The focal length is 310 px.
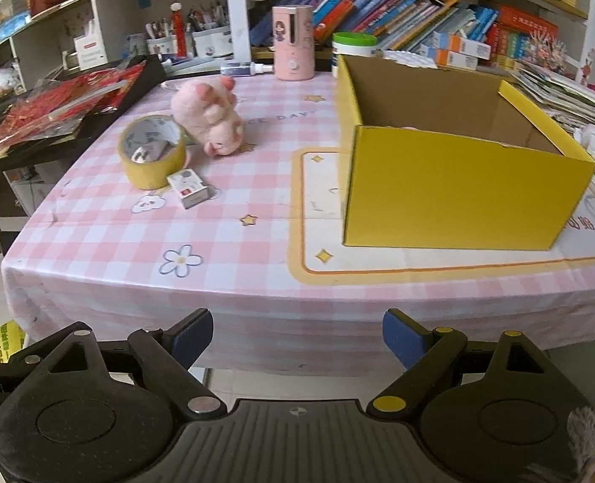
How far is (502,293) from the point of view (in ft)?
0.801

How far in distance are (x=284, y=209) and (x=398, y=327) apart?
22.6 cm

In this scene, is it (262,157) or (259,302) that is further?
(262,157)

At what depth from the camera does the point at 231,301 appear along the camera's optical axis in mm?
257

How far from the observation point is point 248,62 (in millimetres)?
626

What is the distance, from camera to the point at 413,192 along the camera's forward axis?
0.234m

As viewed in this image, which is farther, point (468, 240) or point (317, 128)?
point (317, 128)

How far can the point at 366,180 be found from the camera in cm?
23.0

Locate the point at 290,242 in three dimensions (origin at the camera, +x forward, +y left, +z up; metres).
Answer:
(0.290, 0.007, -0.001)

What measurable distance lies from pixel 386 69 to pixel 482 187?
0.221 metres

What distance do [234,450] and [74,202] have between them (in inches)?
16.72

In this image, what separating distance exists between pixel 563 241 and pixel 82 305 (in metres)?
0.568

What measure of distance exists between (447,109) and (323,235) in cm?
27.1

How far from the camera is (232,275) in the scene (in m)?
0.266

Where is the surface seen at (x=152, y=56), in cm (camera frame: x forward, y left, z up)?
(64.4, 36.9, 47.2)

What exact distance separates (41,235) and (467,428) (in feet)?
1.453

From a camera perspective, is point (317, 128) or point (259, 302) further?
point (317, 128)

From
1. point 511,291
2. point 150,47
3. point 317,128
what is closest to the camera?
point 511,291

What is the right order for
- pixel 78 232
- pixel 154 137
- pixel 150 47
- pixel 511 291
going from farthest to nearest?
pixel 150 47 > pixel 154 137 > pixel 78 232 > pixel 511 291

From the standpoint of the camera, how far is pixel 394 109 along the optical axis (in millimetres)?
389

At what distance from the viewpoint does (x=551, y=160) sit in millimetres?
192

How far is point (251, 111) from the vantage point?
0.495 m

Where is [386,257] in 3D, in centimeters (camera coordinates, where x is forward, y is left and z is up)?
(27.6, -8.0, -1.4)
